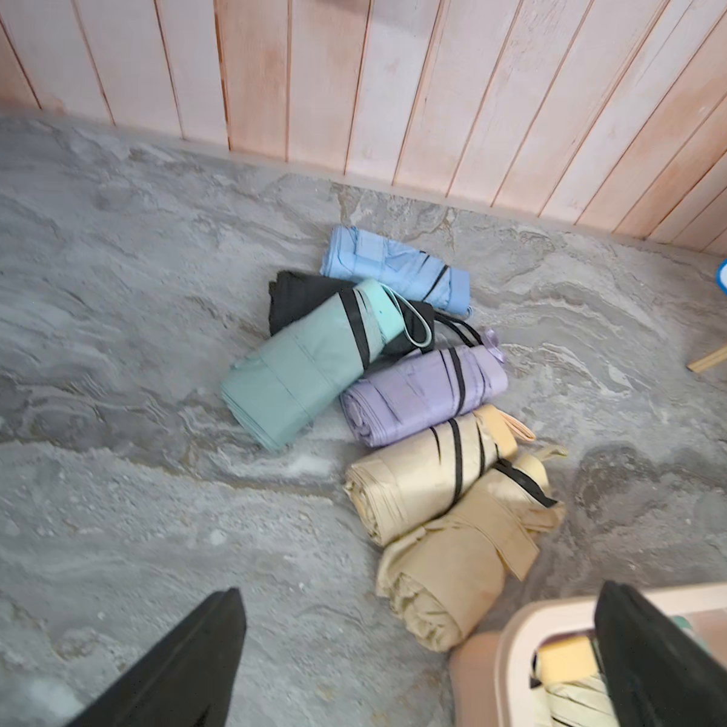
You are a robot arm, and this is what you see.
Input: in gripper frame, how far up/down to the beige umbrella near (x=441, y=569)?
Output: Down by 15.2 cm
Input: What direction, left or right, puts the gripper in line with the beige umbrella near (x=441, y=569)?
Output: Right
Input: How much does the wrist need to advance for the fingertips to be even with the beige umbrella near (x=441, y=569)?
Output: 13.1 cm
